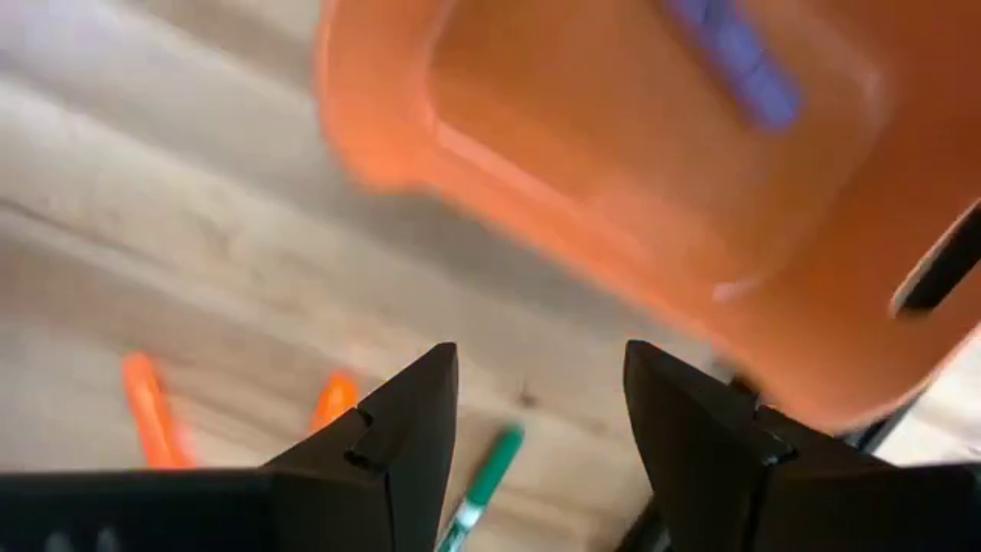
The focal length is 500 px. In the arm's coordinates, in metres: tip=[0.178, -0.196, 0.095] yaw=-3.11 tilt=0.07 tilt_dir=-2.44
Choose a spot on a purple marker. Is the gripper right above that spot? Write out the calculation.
Purple marker: pixel (734, 62)
Where the gripper would land: (512, 240)
Gap right in the picture ≈ 0.081 m
Gap up in the picture ≈ 0.070 m
Picture right, in the arm's axes = (cos(yaw), sin(yaw)) = (cos(-3.11), sin(-3.11)) = (-1.000, -0.032)
Picture up, in the arm's axes = (-sin(yaw), cos(yaw)) = (0.032, -1.000)
Move = gap right × picture right + gap up × picture up = 0.081 × (-1.000, -0.032) + 0.070 × (0.032, -1.000) = (-0.079, -0.073) m
New position = tip + move = (0.178, -0.196) + (-0.079, -0.073) = (0.099, -0.269) m
Distance to move = √((-0.079)² + (-0.073)²) = 0.108 m
Lined up (within 0.02 m)? 0.108 ≥ 0.02, so no
